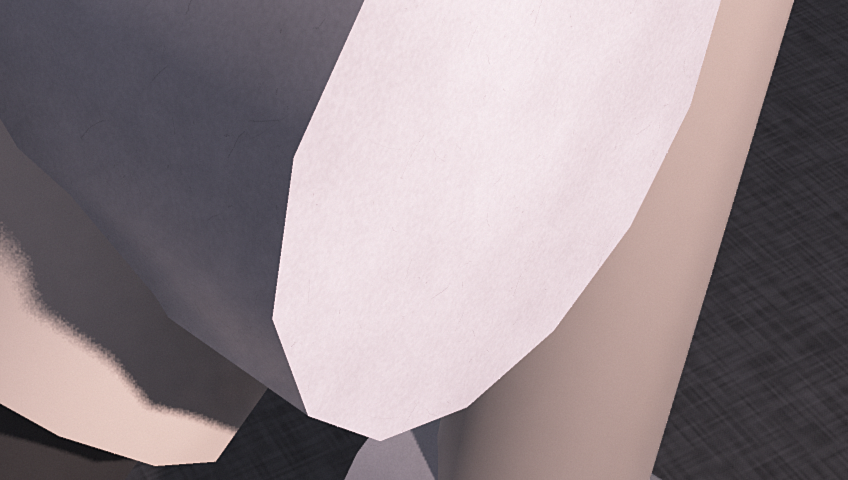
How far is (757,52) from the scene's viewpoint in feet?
1.452

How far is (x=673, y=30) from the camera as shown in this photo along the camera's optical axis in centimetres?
24.5

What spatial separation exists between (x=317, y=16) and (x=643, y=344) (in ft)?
1.094

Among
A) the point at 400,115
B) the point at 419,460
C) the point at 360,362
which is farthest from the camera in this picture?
the point at 419,460

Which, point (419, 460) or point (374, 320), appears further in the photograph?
point (419, 460)

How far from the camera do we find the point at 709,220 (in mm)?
477

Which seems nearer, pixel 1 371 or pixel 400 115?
pixel 400 115

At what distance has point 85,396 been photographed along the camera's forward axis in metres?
0.224

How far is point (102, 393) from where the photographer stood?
0.225m

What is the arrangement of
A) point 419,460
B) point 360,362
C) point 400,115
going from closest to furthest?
point 400,115
point 360,362
point 419,460

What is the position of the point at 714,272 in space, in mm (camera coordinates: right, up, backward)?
(176, -20, -904)

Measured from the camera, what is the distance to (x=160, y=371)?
9.00 inches

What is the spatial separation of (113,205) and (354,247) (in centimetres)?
3.5

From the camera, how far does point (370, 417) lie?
22.5cm

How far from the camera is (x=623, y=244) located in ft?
1.537

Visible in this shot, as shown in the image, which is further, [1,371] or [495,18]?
[1,371]

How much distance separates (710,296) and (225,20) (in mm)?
732

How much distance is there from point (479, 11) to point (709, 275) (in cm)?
32.5

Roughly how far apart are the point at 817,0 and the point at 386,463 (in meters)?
0.684

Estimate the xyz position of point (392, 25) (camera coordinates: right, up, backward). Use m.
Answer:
(-0.004, 0.026, -0.182)

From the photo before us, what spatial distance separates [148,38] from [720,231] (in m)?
0.324

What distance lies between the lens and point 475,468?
0.538 metres

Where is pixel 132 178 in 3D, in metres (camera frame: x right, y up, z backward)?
(-0.039, 0.008, -0.201)
